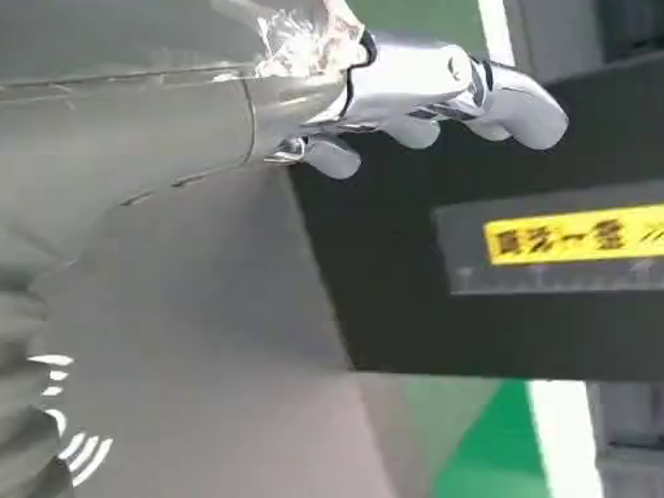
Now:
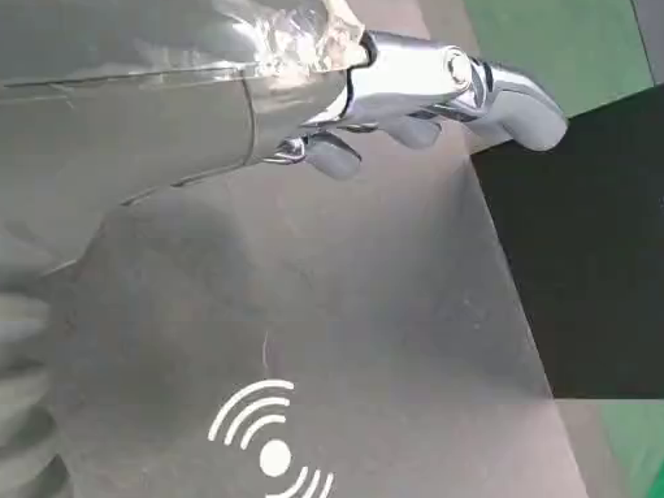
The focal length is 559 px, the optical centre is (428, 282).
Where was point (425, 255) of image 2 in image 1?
[225, 242]
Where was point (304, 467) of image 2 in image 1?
[79, 433]
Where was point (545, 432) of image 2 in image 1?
[342, 400]
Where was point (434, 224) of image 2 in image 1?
[237, 214]
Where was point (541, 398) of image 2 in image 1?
[341, 371]
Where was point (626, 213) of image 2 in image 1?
[405, 218]
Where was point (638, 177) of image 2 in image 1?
[413, 188]
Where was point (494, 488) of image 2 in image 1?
[285, 449]
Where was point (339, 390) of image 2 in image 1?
[124, 365]
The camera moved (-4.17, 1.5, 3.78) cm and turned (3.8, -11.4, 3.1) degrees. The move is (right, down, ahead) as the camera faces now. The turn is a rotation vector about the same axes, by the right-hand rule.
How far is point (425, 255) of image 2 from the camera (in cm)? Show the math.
Match in image 1: (225, 242)
Lens distortion: small
With the camera's turn undone = (225, 242) rotated by (-3.8, 11.4, -3.1) degrees = (343, 288)
Shift in x = 343 - 425 = -82 px
Pixels from centre = 343 - 428 = -85 px
Depth = (focal length * move right - pixels from centre * move ahead) / shift = (559 * (-4.17) - (-85) * 3.78) / (-82) = (-2331.03 - (-321.3)) / (-82) = -2009.73 / (-82) = 24.5 cm
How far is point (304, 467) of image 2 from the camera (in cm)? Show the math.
Match in image 1: (79, 433)
Lens distortion: small
With the camera's turn undone = (79, 433) rotated by (-3.8, 11.4, -3.1) degrees = (222, 472)
Shift in x = 222 - 304 = -82 px
Pixels from centre = 222 - 428 = -206 px
Depth = (focal length * move right - pixels from centre * move ahead) / shift = (559 * (-4.17) - (-206) * 3.78) / (-82) = (-2331.03 - (-778.68)) / (-82) = -1552.35 / (-82) = 18.9 cm
